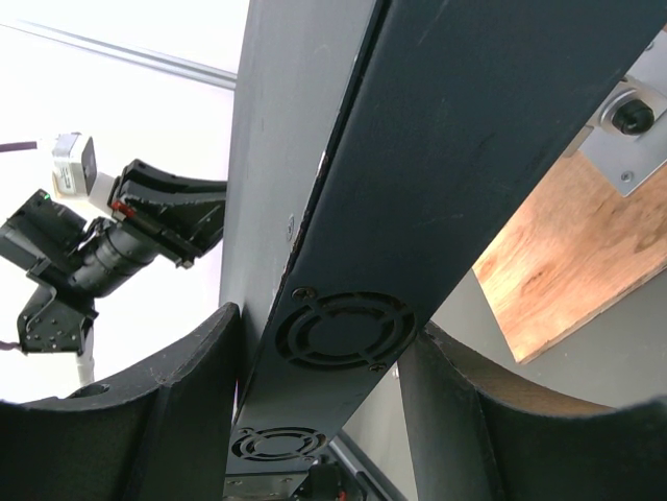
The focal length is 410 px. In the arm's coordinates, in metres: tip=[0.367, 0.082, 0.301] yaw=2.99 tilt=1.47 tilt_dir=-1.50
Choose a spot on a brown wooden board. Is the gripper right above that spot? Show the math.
Brown wooden board: at (579, 245)
Spot straight below the gripper: (323, 309)
Error right in the image ≈ -0.068 m (measured parallel to the ground, though from here the point appears right of the landing spot)
Error up in the image ≈ 0.115 m
Image right, in the arm's axes = (cos(yaw), sin(yaw)) = (cos(2.99), sin(2.99)) = (-0.989, 0.151)
Image up, in the arm's axes = (-sin(yaw), cos(yaw)) = (-0.151, -0.989)
Move = error right × image right + error up × image up = -0.068 × (-0.989, 0.151) + 0.115 × (-0.151, -0.989) = (0.050, -0.124) m
Goal = tip + move = (0.367, 0.082) + (0.050, -0.124) = (0.417, -0.042) m
Length of the move = √(0.050² + (-0.124)²) = 0.134 m
Lined up (within 0.02 m)? 0.134 ≥ 0.02, so no
